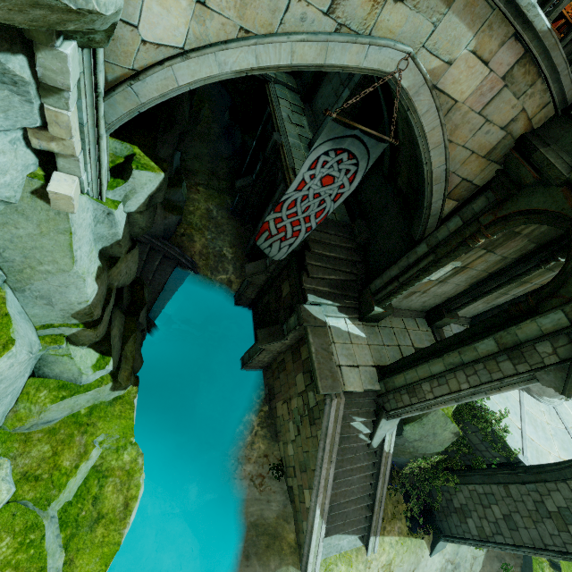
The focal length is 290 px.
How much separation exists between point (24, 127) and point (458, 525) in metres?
16.9

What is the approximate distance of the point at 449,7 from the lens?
4578 mm

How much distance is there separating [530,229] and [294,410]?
9.73 metres

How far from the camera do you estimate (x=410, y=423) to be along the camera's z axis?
11.0 metres

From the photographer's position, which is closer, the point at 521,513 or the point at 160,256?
the point at 521,513

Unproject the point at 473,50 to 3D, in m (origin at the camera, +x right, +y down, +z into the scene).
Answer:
(3.37, -4.24, 5.15)

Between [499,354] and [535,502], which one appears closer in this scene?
[499,354]

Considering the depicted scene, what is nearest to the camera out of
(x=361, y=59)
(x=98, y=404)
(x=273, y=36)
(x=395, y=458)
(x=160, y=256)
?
(x=273, y=36)

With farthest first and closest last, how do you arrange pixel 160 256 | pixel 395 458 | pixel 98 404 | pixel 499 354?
pixel 160 256 > pixel 395 458 > pixel 98 404 > pixel 499 354

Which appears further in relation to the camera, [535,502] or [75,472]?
[535,502]

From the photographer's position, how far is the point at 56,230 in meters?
5.30

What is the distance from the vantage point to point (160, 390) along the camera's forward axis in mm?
11930

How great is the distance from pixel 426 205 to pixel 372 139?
131 inches

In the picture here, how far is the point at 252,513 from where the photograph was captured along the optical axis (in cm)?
1040

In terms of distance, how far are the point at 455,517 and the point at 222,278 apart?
565 inches

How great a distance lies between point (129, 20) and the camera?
4.16 metres

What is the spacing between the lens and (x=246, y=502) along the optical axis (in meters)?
10.6

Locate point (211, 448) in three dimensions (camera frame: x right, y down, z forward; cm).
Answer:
(-298, 648, 1142)

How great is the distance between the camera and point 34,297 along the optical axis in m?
6.02

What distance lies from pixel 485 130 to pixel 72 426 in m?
12.6

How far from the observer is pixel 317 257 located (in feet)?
35.9

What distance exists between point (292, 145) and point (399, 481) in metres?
16.0

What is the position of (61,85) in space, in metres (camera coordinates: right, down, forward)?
(-2.96, -2.64, 3.76)
